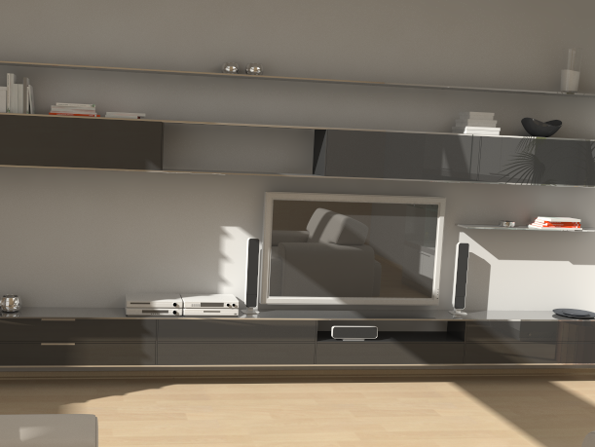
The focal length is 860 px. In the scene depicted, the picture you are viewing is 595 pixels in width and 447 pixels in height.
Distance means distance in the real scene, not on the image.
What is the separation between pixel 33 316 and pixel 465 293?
2897 mm

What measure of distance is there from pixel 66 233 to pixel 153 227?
0.54 meters

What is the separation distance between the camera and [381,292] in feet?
19.0

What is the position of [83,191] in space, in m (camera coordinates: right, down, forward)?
(-1.34, -0.20, 5.36)

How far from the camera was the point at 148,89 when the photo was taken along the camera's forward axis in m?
5.39

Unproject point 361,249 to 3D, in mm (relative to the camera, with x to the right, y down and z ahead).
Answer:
(421, 174, 5720)

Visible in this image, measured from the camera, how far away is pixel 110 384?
5361mm

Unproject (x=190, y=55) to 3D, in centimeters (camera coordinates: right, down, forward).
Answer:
(-67, -106, 542)

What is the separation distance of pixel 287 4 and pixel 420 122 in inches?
45.9

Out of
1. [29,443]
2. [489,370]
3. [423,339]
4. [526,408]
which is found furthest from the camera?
[489,370]

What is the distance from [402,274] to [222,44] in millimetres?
1908

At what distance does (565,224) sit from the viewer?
19.3ft

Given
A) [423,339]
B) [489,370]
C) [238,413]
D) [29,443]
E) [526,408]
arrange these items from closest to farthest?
[29,443] → [238,413] → [526,408] → [423,339] → [489,370]

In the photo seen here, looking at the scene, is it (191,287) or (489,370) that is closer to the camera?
(191,287)

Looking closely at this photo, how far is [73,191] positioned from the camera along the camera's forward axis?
5.34m

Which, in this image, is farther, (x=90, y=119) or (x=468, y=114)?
(x=468, y=114)

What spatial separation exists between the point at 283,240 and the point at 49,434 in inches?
116

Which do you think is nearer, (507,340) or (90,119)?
(90,119)

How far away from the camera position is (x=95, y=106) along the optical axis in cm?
532

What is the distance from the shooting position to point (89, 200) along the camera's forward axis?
537cm

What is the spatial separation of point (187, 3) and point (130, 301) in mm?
1881

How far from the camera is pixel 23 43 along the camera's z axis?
17.0ft

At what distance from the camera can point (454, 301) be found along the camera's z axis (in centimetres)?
587
